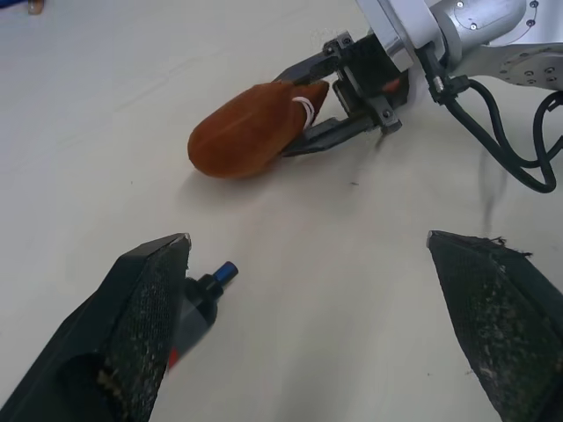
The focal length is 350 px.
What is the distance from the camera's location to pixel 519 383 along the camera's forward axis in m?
0.07

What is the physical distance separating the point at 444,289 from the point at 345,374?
115 mm

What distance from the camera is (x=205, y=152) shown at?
0.759 feet

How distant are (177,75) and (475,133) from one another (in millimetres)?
281

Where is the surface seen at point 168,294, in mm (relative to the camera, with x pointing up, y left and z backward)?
(-20, 27, -84)

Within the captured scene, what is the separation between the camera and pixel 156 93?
332mm

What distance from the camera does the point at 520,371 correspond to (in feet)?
0.21

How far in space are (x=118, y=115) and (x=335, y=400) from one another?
28.3 centimetres

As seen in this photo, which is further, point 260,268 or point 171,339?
point 260,268

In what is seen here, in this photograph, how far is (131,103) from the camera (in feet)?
1.05

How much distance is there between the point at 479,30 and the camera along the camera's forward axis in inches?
8.12

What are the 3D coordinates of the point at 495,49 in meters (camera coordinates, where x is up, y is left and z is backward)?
(0.102, -0.133, -0.214)

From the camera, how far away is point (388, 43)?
20.3 centimetres

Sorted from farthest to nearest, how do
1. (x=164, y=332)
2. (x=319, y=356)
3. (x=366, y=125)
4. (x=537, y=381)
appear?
(x=366, y=125) → (x=319, y=356) → (x=164, y=332) → (x=537, y=381)

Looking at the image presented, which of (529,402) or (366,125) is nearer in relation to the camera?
(529,402)

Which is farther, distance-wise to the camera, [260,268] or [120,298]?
[260,268]

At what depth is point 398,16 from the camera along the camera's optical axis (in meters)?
0.19

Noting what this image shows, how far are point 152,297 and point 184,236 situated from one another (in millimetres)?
26

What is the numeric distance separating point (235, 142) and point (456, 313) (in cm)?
17.5

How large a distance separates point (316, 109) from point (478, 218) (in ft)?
0.49

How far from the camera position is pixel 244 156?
23.4cm

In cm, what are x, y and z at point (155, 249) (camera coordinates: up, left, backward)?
(-0.8, 2.9, -8.1)

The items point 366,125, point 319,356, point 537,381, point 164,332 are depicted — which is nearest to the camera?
point 537,381
